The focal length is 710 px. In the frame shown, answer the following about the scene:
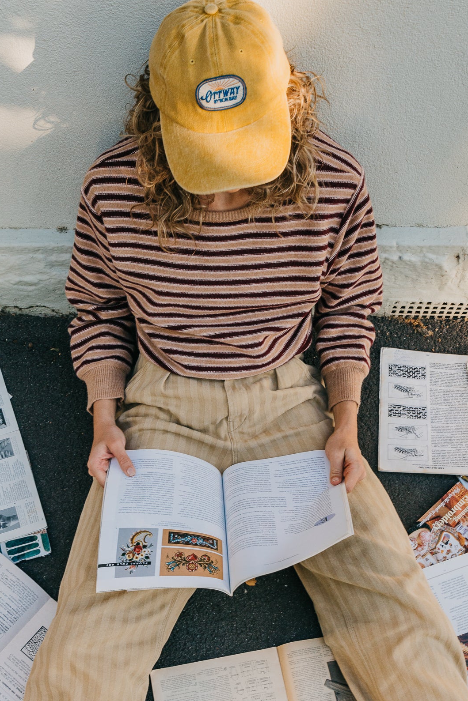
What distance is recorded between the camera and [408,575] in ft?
4.88

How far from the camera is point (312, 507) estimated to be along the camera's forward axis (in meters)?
1.48

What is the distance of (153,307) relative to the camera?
1577mm

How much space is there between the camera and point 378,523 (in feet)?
5.07

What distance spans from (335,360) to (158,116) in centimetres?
66

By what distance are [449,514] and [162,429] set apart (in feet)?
2.68

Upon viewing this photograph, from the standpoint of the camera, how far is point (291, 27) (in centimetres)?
157

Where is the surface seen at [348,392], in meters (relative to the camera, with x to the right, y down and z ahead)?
(0.26, 0.10, 1.65)

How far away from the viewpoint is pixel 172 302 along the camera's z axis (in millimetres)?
1557

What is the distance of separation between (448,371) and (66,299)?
1140 millimetres

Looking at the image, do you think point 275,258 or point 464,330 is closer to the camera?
point 275,258

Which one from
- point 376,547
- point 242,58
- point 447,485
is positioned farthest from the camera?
point 447,485

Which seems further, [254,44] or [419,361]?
[419,361]

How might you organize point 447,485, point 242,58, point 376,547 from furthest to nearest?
point 447,485
point 376,547
point 242,58

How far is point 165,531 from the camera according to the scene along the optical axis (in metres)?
1.45

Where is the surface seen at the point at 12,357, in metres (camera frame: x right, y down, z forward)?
(-0.66, 0.03, 2.12)

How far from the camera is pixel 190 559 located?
4.70 feet

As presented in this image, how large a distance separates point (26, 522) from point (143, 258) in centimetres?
81

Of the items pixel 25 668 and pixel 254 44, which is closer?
pixel 254 44

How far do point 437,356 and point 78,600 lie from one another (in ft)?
4.11

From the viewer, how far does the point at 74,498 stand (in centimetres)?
189

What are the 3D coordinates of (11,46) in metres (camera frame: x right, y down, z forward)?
(-0.47, -0.64, 1.60)

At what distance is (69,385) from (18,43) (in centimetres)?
89
